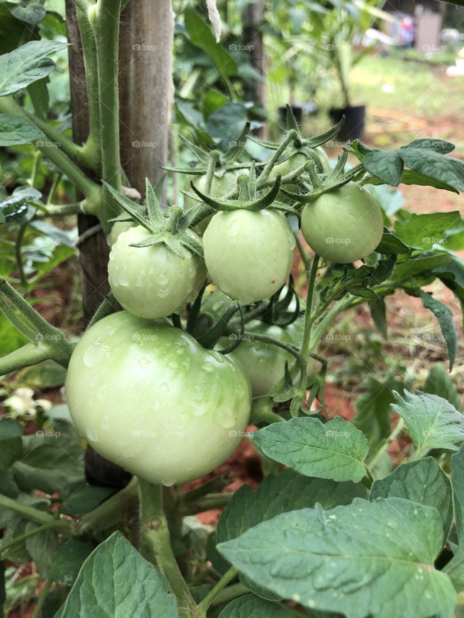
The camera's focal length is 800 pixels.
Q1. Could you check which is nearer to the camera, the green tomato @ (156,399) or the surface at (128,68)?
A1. The nearer one is the green tomato @ (156,399).

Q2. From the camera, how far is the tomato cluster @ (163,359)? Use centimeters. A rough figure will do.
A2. 30 centimeters.

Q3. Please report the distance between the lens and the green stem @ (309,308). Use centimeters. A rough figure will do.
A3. Around 31 centimeters.

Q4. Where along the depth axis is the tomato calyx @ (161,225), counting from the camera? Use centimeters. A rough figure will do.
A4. It's roughly 28 centimeters from the lens.

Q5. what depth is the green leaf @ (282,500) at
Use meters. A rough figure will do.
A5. I'd estimate 0.32 meters.

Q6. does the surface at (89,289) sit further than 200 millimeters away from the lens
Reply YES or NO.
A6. YES

